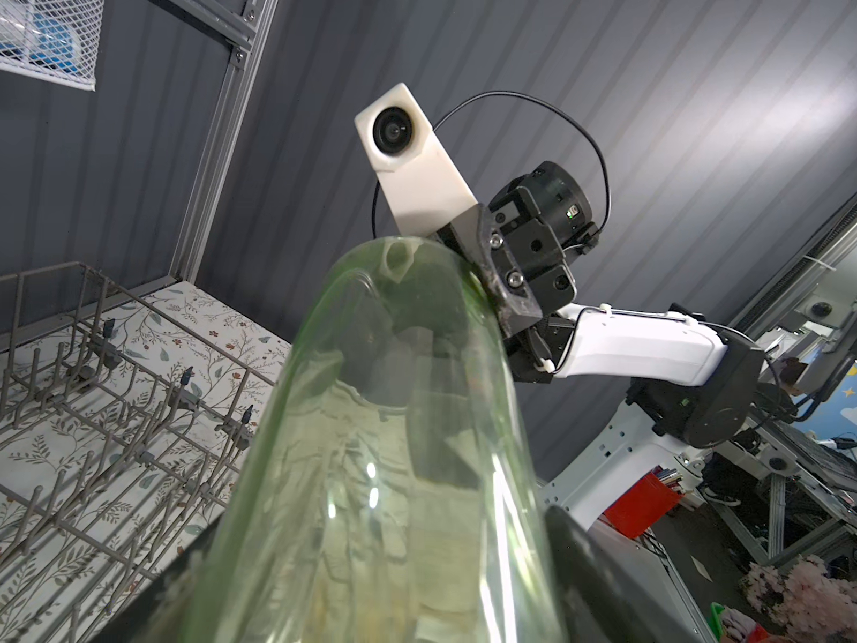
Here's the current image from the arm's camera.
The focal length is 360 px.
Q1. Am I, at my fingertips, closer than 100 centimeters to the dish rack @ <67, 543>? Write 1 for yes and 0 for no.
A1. 1

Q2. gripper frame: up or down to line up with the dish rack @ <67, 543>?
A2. down

